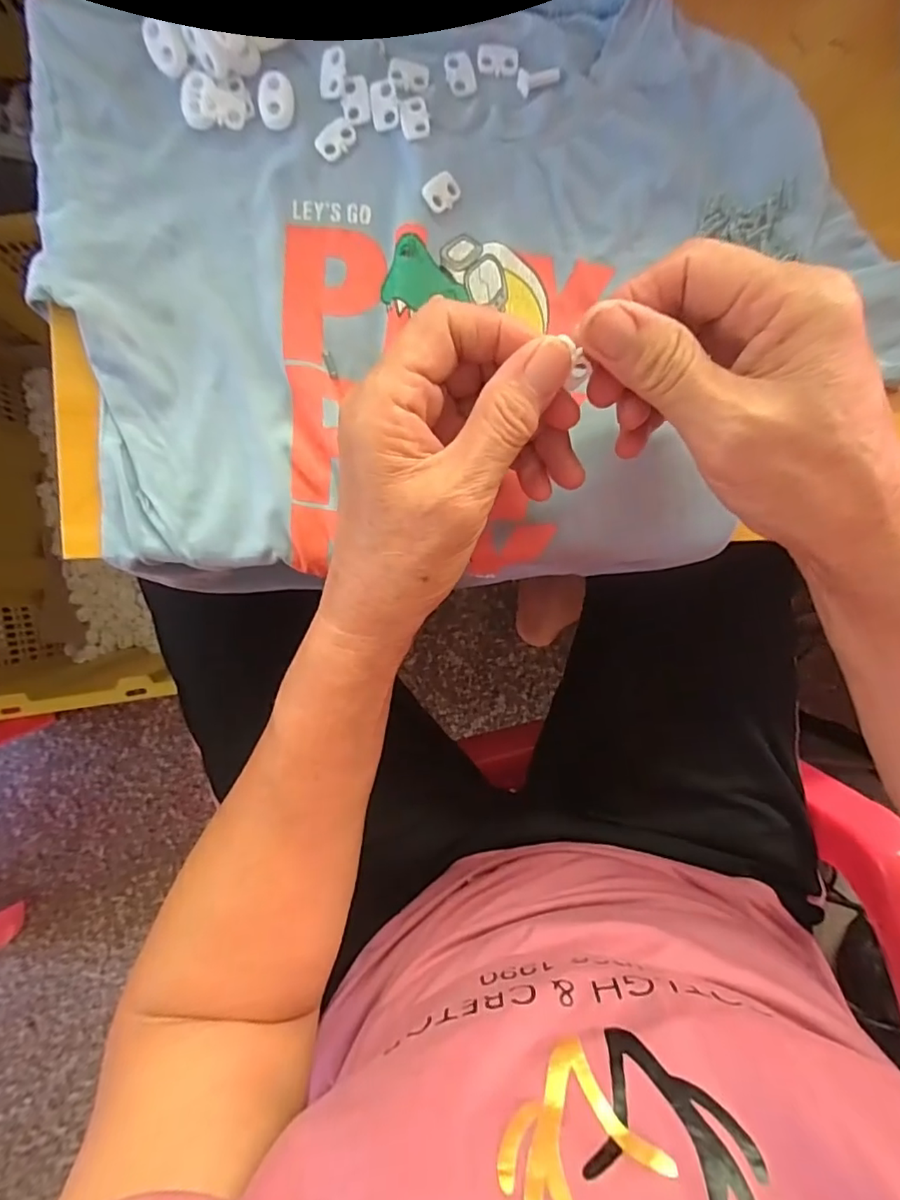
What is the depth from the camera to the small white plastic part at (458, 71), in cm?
24.7
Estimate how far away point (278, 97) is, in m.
0.24
